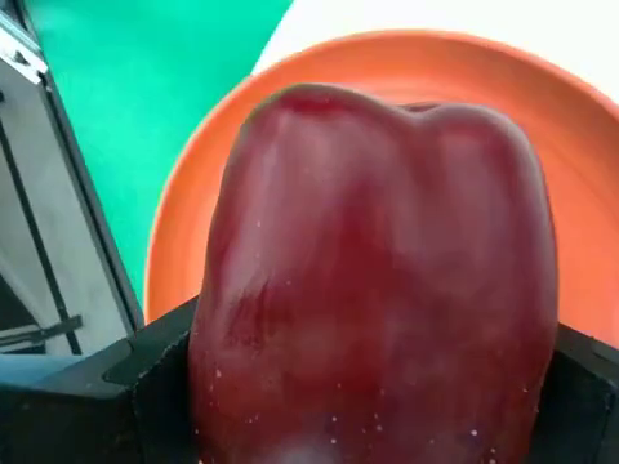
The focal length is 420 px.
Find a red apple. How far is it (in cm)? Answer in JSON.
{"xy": [374, 326], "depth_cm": 6.0}
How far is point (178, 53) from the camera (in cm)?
22.9
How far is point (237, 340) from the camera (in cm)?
6.4
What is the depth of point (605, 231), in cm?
12.2
